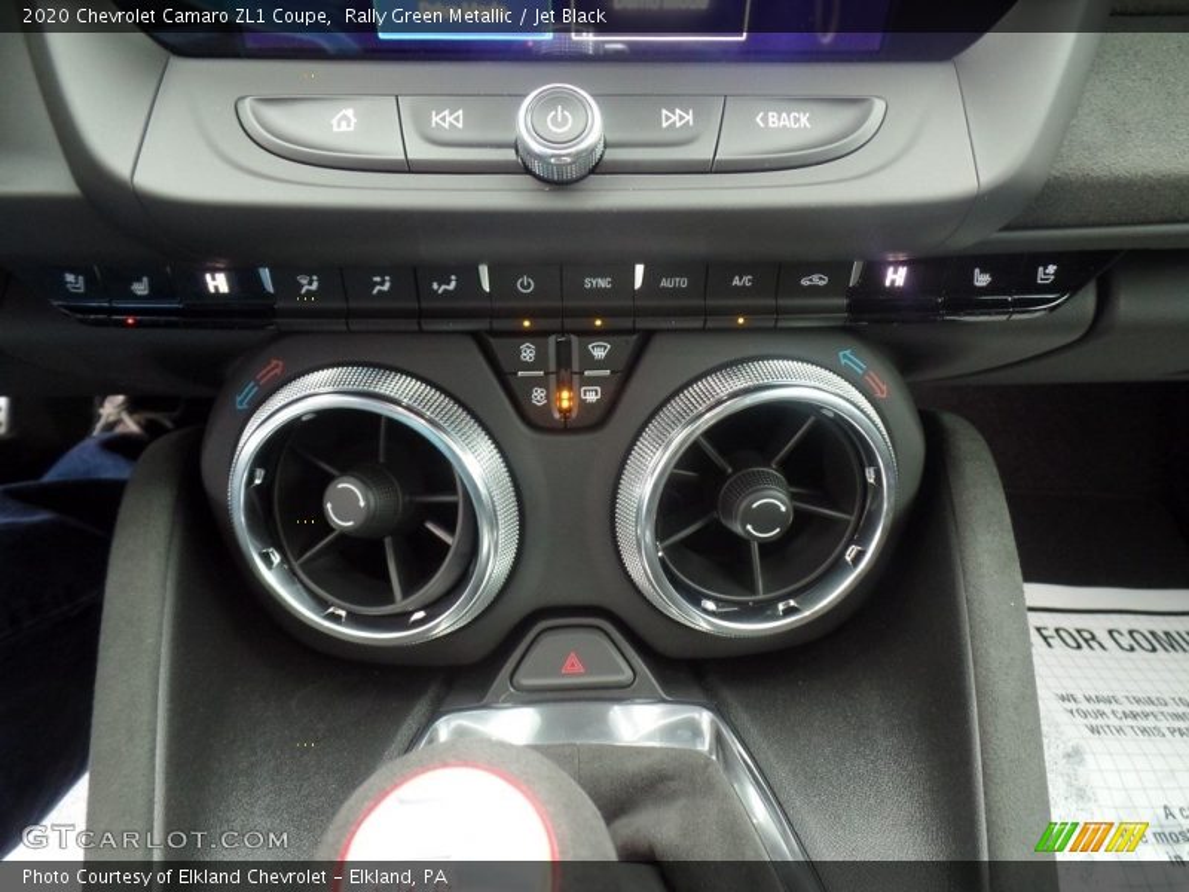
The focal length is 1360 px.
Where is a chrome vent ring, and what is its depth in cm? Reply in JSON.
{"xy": [403, 532], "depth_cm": 45.8}
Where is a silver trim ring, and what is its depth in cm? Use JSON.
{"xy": [439, 434], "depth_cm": 42.9}
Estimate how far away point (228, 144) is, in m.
0.373
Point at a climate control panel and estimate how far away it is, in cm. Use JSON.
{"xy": [571, 290], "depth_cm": 41.3}
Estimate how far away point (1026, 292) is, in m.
0.432
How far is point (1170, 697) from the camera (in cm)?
53.8
